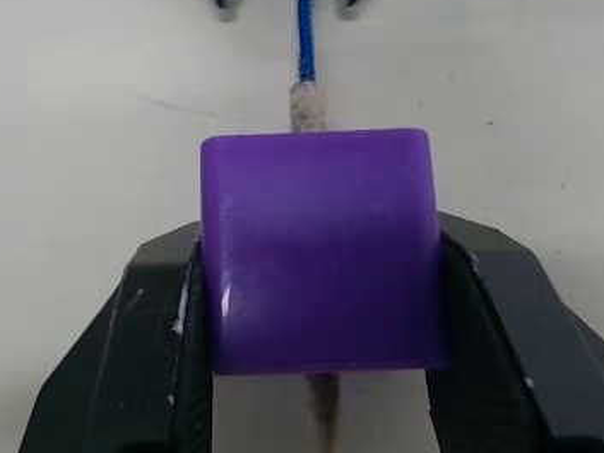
**Question:** What's the distance from my viewpoint to the spot at pixel <9, 212>?
**Answer:** Its depth is about 10.4 centimetres.

**Question:** What's the straight distance from the spot at pixel <40, 228> over to the spot at pixel <281, 152>?
**Answer:** approx 4.5 centimetres

**Question:** Find the distance between the spot at pixel <281, 152> and the camera.
**Answer:** I'd say 8.4 centimetres.

**Question:** how far is it the spot at pixel <86, 35> to the spot at pixel <33, 448>
**Answer:** My estimate is 7.5 centimetres.

**Question:** For the log: distance between the spot at pixel <216, 170> and the spot at pixel <9, 212>?
**Answer:** About 4.2 centimetres, straight-line.

**Question:** Along the viewing direction, how far away is the spot at pixel <497, 240>?
**Answer:** Close to 8.5 centimetres.

**Question:** Depth reading at the spot at pixel <216, 170>?
**Answer:** It's about 8.4 centimetres away.

**Question:** Please compare the spot at pixel <33, 448> and the spot at pixel <86, 35> and say which is nearer to the camera.
**Answer:** The spot at pixel <33, 448>, by the look of it.

